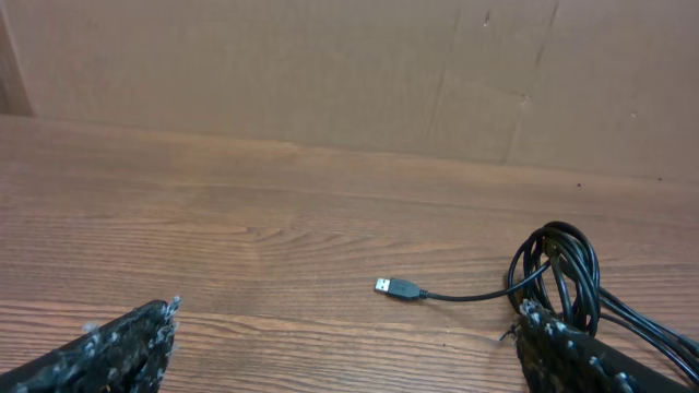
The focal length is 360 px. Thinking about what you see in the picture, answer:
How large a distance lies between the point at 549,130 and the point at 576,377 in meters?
0.64

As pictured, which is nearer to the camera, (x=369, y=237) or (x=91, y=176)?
(x=369, y=237)

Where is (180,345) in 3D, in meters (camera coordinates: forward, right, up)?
(0.265, -0.128, -0.112)

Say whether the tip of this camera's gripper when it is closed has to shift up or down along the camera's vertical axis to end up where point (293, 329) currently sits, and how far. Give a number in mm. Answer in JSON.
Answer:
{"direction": "down", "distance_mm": 74}

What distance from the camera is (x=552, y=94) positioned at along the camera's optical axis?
22.89 inches

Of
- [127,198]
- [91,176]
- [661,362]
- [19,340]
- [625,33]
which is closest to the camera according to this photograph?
[19,340]

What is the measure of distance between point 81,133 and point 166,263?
0.38 m

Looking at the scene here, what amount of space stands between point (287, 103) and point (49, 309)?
0.41 metres

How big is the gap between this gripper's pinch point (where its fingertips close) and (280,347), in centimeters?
20.3

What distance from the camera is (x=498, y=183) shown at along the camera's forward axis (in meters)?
0.56

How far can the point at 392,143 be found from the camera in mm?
621

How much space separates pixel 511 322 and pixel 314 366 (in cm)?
18.2

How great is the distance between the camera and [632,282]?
38.6 centimetres

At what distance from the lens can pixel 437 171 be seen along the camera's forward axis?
1.895ft

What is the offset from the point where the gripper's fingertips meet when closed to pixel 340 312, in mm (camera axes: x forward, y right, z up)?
(213, -8, -66)

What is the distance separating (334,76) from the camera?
56.3cm

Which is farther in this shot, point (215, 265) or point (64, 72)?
point (64, 72)

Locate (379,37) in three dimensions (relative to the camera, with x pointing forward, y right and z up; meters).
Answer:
(0.536, 0.044, 0.242)

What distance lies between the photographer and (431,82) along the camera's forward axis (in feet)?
1.87

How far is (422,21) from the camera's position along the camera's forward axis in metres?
0.53

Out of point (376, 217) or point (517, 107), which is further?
point (517, 107)

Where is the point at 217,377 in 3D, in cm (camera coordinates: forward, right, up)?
(24.8, -9.3, -12.7)

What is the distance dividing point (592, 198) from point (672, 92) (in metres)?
0.23

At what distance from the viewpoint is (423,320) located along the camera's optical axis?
0.31 m

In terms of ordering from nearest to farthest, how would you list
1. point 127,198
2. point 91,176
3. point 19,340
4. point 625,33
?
point 19,340, point 127,198, point 91,176, point 625,33

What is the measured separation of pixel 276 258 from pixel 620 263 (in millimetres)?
396

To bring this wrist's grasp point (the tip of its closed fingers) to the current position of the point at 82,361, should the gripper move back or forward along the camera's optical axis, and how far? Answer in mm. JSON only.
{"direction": "back", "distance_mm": 31}
